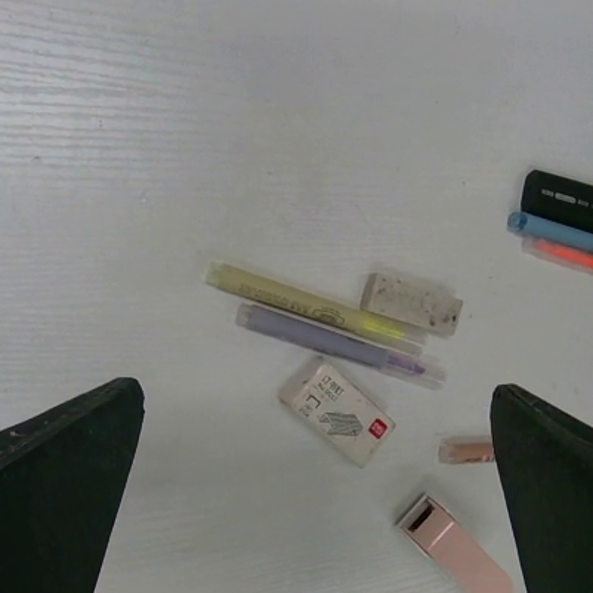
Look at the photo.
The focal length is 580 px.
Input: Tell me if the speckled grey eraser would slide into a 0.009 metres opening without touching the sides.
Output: nope
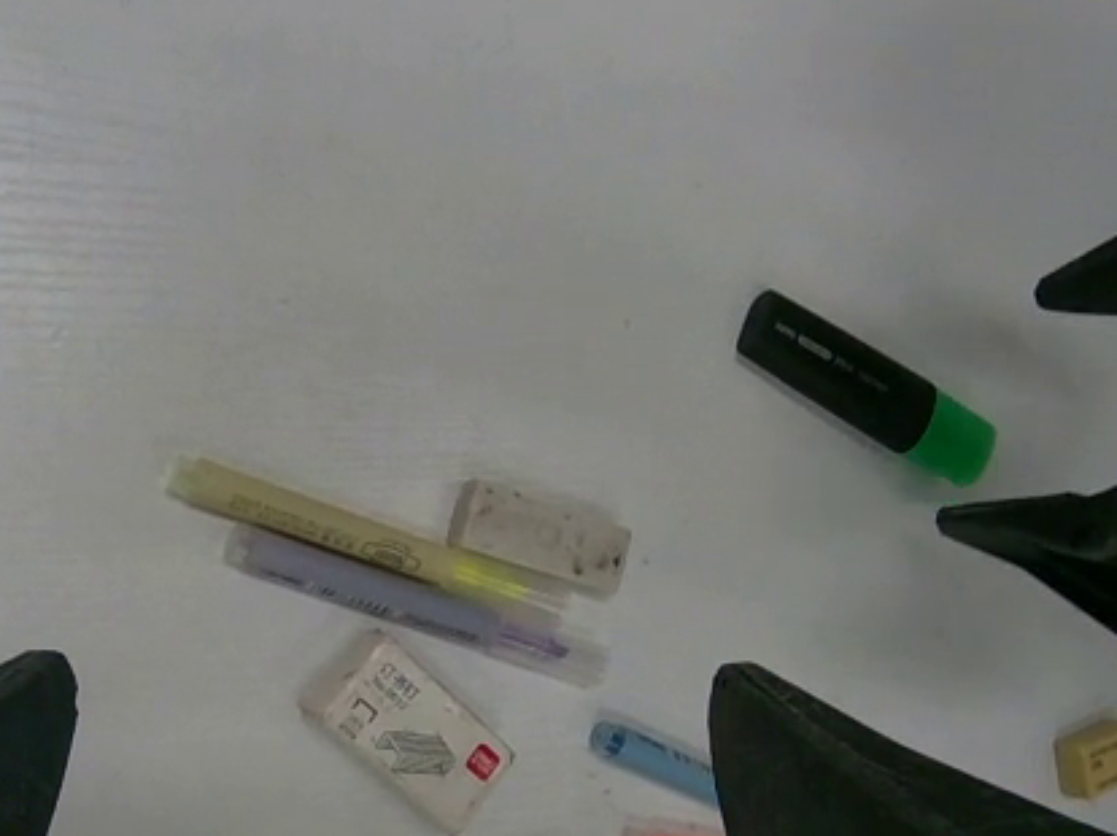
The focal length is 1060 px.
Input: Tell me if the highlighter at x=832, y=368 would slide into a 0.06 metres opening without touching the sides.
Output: yep
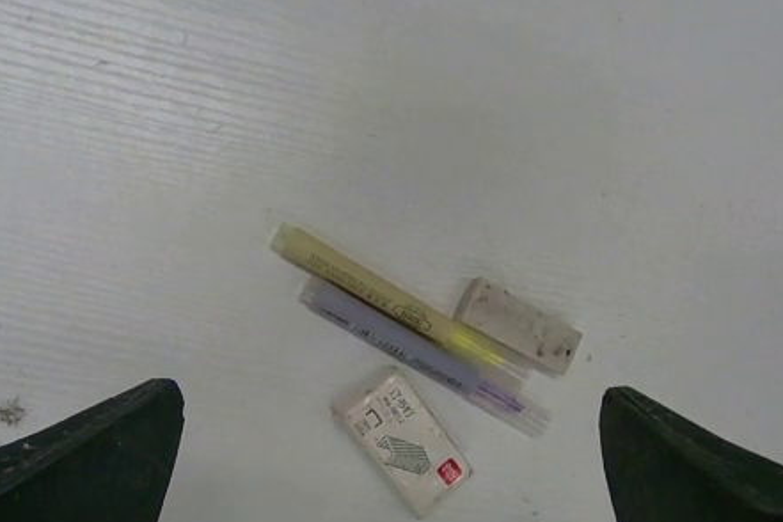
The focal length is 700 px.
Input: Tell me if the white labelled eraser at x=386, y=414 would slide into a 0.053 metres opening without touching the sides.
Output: yep
